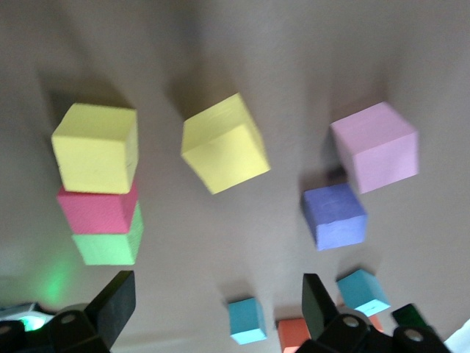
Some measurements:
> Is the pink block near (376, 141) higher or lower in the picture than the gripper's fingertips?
higher
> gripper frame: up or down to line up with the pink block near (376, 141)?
up
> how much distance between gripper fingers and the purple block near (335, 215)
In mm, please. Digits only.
227
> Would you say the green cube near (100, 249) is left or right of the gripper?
left
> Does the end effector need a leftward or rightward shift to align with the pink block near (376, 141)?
right
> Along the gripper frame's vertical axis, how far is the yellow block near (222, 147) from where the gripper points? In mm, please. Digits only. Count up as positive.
83
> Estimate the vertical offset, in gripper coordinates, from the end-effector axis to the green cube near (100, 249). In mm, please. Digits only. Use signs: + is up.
-34
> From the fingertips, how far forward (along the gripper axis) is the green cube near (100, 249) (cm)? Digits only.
16.3
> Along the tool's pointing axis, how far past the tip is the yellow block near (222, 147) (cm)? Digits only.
9.6
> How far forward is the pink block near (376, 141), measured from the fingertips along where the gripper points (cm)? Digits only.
11.6
